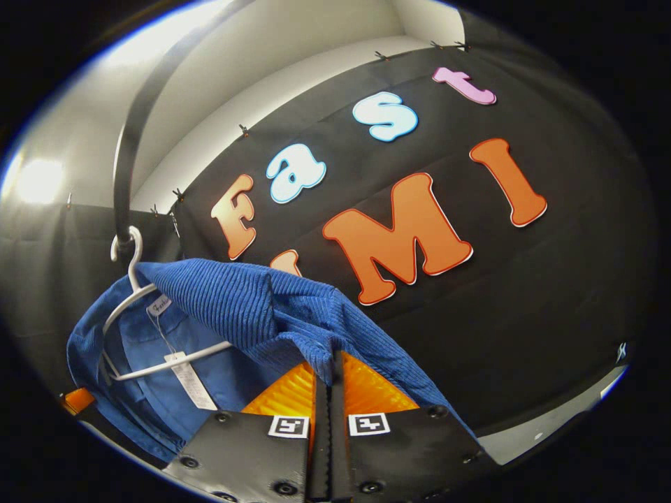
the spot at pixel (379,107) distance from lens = 68.2 cm
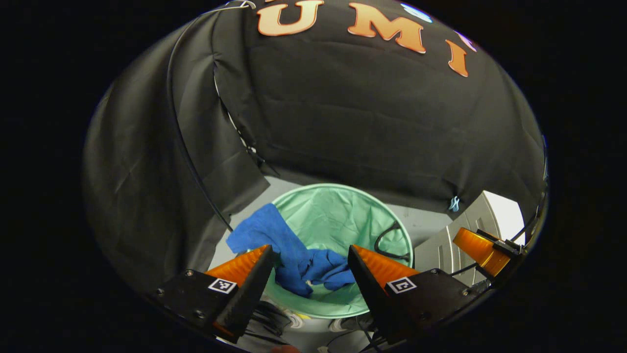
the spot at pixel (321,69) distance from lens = 57.6 cm
